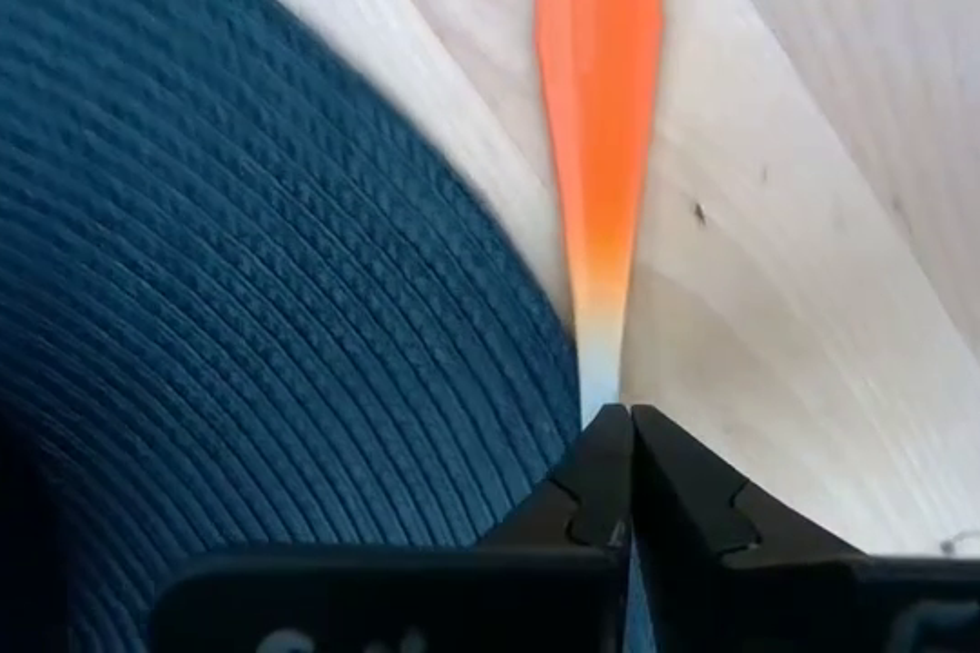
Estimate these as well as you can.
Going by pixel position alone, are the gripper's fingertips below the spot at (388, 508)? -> no
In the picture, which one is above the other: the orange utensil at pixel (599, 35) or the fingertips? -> the orange utensil at pixel (599, 35)
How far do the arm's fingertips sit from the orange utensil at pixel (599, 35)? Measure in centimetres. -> 7.4 centimeters
